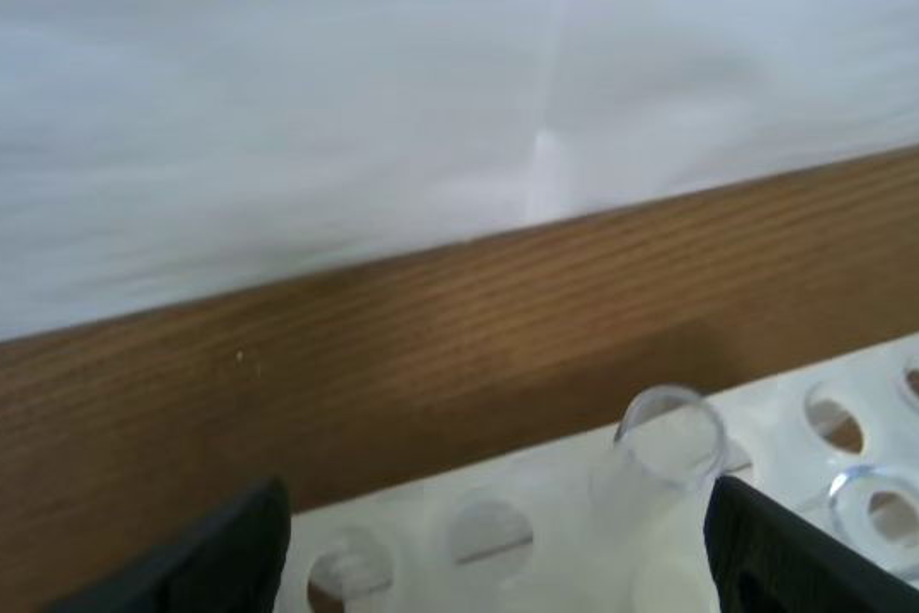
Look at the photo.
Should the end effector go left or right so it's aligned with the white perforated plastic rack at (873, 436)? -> right
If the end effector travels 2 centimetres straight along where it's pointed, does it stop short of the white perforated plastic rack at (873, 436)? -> yes
